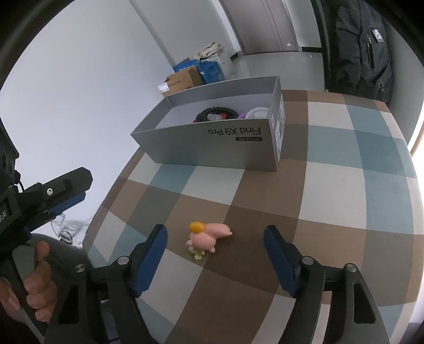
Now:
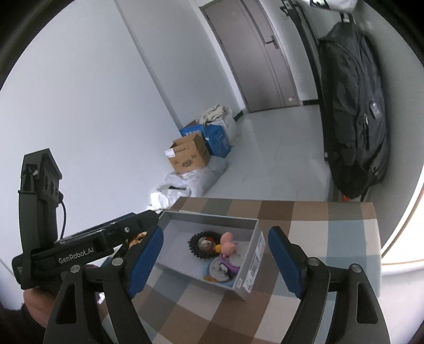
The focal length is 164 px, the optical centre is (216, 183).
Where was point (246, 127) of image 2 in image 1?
[242, 68]
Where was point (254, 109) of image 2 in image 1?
[250, 51]
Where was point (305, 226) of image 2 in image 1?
[323, 105]
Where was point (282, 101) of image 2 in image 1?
[280, 46]
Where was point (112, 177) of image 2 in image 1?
[104, 117]
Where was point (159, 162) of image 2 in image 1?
[152, 99]
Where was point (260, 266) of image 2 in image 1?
[284, 135]
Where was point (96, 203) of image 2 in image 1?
[88, 146]
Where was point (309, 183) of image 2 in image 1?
hidden
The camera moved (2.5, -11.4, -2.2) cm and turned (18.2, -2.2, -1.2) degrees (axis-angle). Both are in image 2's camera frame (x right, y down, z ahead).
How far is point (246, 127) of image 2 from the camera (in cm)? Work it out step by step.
In image 1: (242, 68)
Lens distortion: too large to triangulate
Depth ≈ 187.4 cm
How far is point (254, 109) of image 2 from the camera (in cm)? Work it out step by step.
In image 1: (250, 51)
Lens distortion: too large to triangulate
Depth ≈ 226.0 cm
